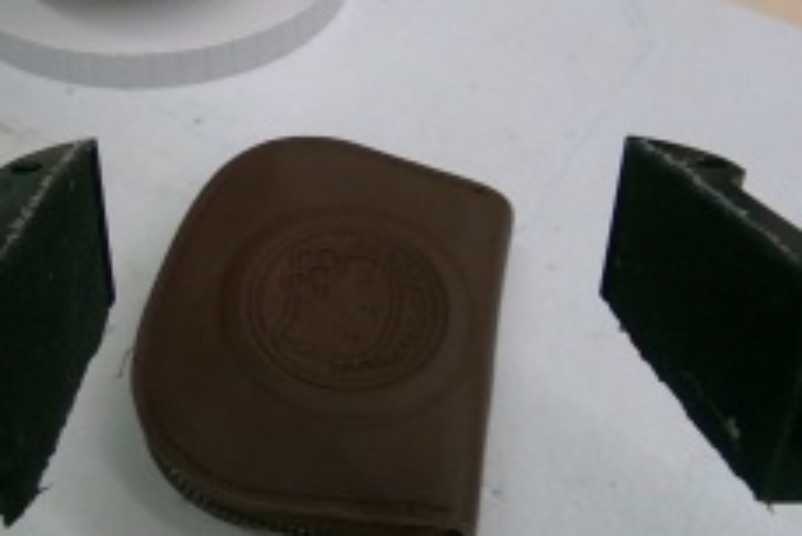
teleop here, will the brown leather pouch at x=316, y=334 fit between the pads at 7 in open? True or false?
True

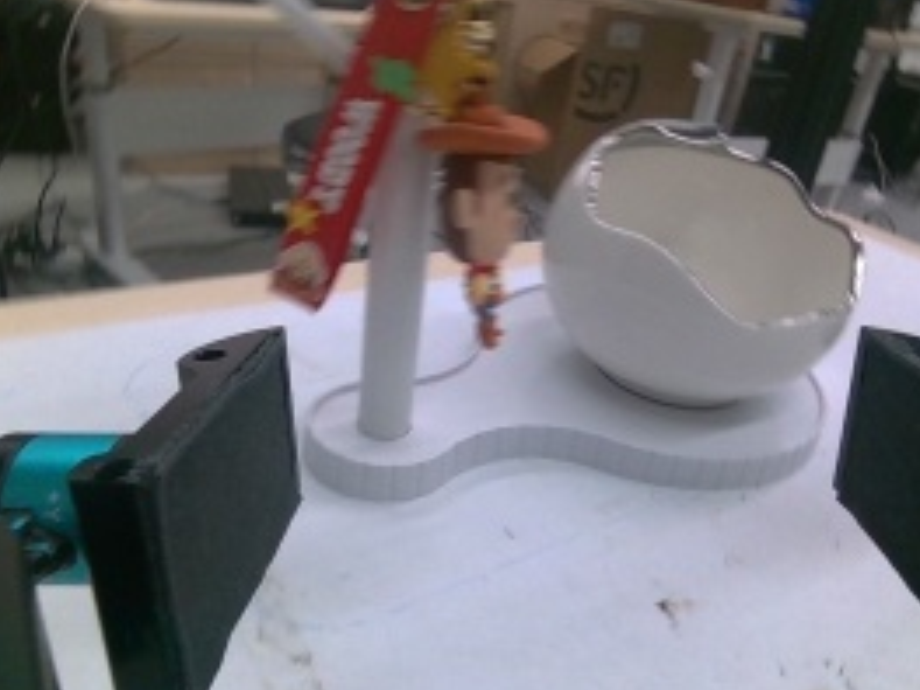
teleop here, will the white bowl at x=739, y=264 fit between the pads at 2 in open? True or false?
False

